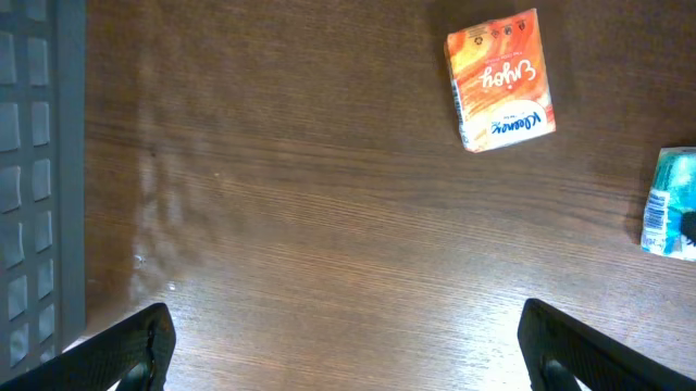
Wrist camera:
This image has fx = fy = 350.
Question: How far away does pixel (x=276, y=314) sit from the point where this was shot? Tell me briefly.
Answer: Around 0.30 metres.

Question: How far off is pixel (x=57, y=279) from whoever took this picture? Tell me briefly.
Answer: Close to 0.26 metres.

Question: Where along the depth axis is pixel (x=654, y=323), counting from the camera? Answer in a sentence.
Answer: The camera is 0.28 metres from pixel (x=654, y=323).

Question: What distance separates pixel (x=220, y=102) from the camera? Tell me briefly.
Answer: Looks like 0.26 metres.

